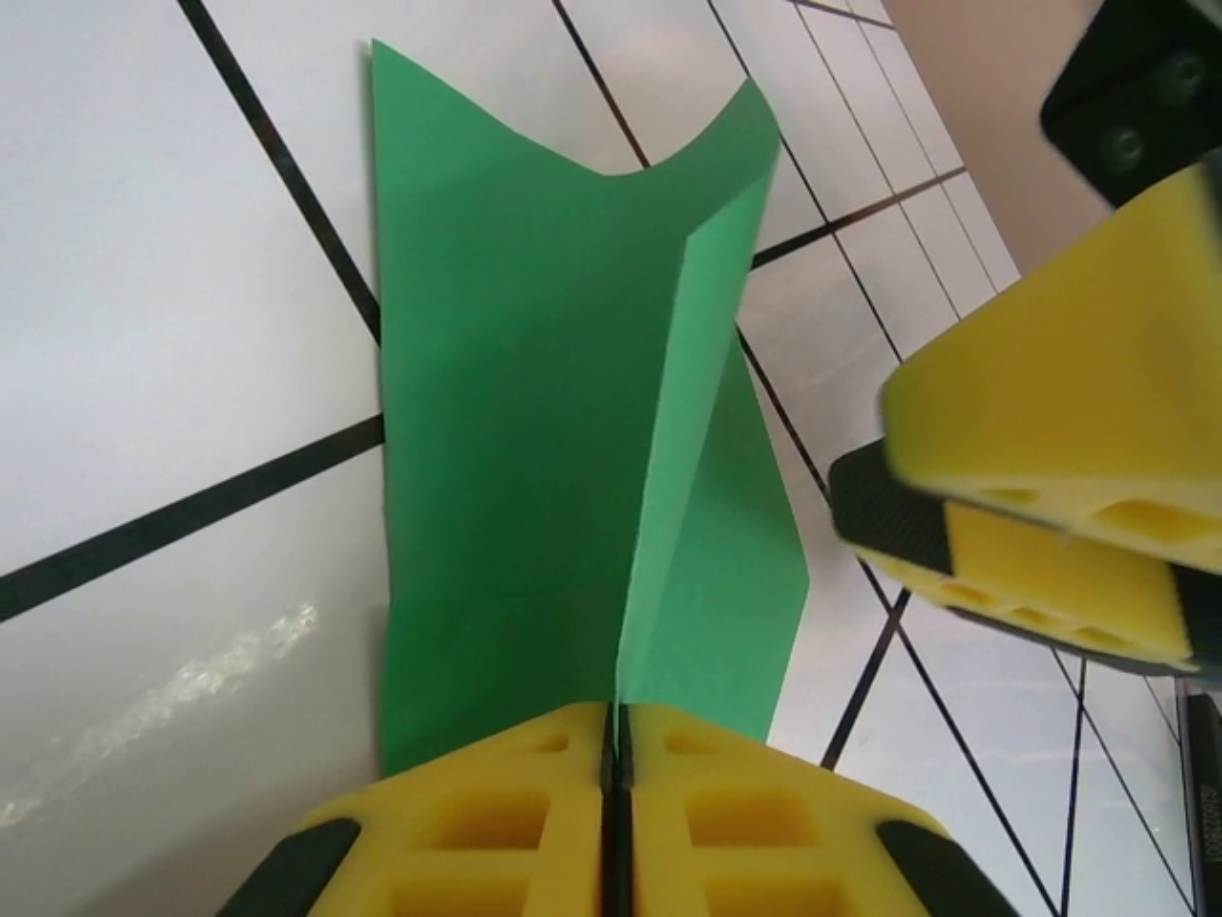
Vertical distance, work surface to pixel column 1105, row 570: 59 mm
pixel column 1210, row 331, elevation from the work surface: 87 mm
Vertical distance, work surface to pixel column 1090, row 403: 76 mm
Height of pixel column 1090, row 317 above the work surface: 79 mm
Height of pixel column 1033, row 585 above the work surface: 50 mm
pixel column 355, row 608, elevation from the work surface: 0 mm
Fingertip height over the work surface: 18 mm
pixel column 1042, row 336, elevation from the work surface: 74 mm
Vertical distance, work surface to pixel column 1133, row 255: 84 mm
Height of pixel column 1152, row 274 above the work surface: 85 mm
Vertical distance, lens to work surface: 89 mm
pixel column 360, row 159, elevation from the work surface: 0 mm
